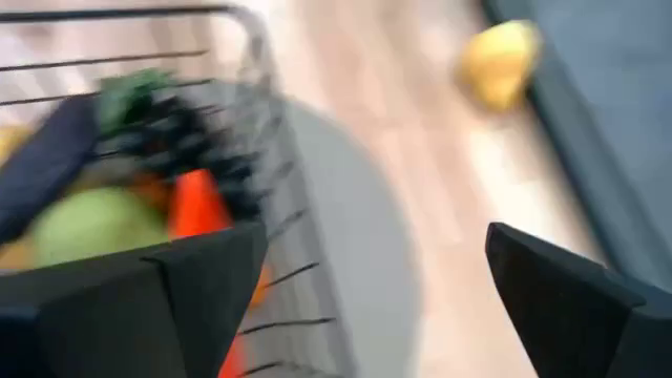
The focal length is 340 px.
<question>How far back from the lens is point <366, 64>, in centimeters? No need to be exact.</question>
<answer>39</answer>
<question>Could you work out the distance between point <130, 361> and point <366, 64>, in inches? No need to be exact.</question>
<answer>15</answer>
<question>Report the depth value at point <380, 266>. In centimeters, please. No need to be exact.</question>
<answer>31</answer>
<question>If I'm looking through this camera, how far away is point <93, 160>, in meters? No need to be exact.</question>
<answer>0.22</answer>
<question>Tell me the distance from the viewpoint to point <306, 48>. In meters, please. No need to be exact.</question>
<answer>0.38</answer>
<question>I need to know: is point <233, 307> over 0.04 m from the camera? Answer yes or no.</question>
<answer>Yes.</answer>
